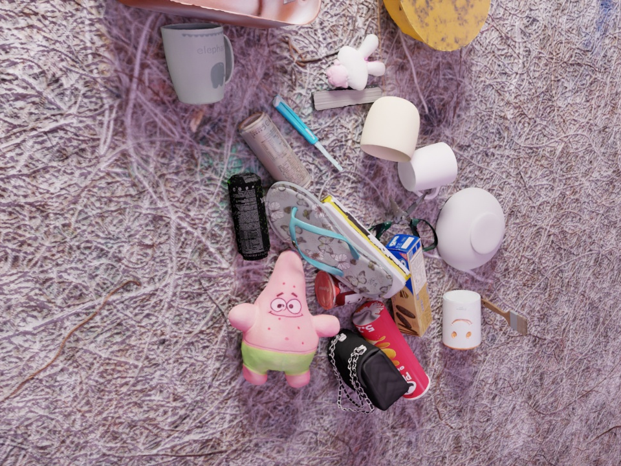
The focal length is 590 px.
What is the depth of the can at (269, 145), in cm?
95.8
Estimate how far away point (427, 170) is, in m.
1.093
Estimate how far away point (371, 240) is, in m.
1.007
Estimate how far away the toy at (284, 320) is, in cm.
100.7
